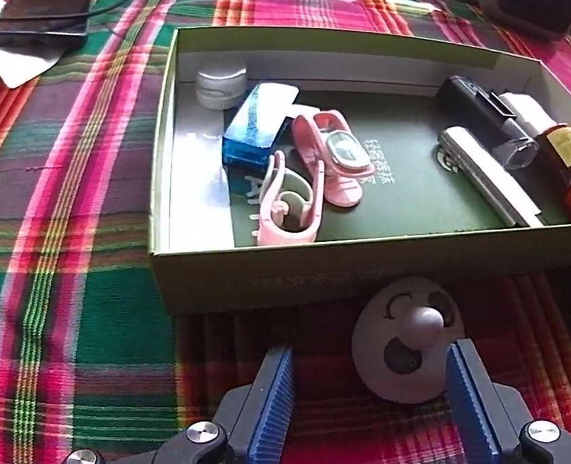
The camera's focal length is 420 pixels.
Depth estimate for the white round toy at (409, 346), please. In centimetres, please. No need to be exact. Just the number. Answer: 12
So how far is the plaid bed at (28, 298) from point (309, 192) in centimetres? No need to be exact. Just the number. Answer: 12
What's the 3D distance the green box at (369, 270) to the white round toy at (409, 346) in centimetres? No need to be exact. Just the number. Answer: 3
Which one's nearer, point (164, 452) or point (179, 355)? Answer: point (164, 452)
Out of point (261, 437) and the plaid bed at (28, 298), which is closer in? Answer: point (261, 437)
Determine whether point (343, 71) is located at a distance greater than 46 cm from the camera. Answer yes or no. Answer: No
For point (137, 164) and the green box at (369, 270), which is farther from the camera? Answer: point (137, 164)
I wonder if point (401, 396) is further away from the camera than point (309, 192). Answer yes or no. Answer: No
